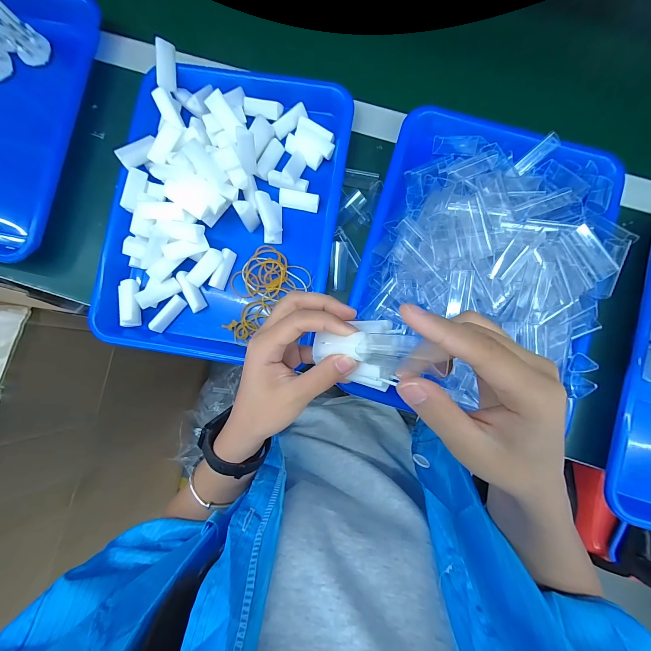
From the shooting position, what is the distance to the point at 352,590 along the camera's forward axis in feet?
0.638

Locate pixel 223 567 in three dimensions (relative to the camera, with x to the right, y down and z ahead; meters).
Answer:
(-0.064, 0.151, 0.185)

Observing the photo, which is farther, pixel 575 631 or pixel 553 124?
pixel 553 124

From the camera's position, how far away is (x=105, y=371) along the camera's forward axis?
1.775ft

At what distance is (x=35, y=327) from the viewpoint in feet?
1.362

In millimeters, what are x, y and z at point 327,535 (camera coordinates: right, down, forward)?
(2, 164, 231)

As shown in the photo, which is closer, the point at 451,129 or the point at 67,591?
the point at 67,591

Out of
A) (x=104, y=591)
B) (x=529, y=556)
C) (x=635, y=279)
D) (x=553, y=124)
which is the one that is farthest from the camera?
(x=553, y=124)

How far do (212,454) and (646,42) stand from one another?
992 millimetres

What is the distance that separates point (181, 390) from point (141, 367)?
5.19 inches

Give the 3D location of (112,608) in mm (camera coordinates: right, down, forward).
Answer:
(-133, 177, 186)

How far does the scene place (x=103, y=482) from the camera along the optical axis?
1.862 feet

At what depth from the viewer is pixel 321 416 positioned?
439mm

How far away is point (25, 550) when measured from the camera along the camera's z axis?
460mm

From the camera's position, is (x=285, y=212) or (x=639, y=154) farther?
(x=639, y=154)

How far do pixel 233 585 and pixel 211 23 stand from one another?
0.980 meters

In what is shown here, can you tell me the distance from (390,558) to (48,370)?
1.679ft

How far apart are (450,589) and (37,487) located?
59.2 cm

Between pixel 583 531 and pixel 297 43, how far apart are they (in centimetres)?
131.1

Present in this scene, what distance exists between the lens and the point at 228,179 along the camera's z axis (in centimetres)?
31.5

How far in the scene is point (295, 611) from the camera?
187 mm

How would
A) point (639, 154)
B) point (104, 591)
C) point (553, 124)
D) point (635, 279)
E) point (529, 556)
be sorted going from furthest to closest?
point (553, 124)
point (639, 154)
point (635, 279)
point (529, 556)
point (104, 591)

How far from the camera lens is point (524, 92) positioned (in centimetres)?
73.4
